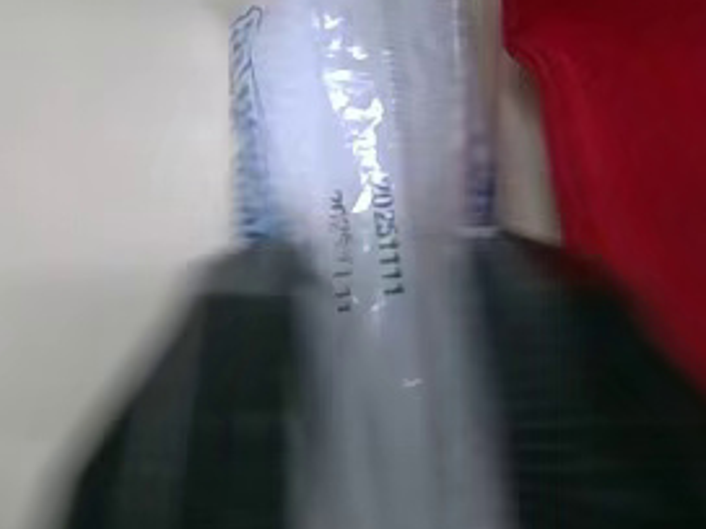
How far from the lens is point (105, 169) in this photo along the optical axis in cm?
11.8

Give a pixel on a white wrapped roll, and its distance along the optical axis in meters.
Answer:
(354, 107), 0.111 meters

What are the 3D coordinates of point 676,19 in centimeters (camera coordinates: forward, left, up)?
(12.5, -3.9, 3.0)

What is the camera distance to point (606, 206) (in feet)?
0.389

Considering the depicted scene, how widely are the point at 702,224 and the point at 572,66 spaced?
0.086ft

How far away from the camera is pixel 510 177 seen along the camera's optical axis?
0.398ft

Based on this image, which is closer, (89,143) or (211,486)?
(211,486)

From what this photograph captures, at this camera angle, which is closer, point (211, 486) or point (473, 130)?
point (211, 486)

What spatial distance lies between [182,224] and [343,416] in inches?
1.31

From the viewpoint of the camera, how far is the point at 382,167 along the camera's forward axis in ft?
0.356

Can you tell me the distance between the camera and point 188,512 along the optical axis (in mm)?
66

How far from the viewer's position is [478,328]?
0.082 meters

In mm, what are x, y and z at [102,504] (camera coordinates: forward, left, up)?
(67, 17, -16)

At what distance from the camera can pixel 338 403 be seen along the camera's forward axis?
9.9 centimetres

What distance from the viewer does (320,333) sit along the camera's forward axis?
10.2cm

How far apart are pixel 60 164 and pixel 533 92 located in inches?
2.30

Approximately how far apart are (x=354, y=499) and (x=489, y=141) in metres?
0.041
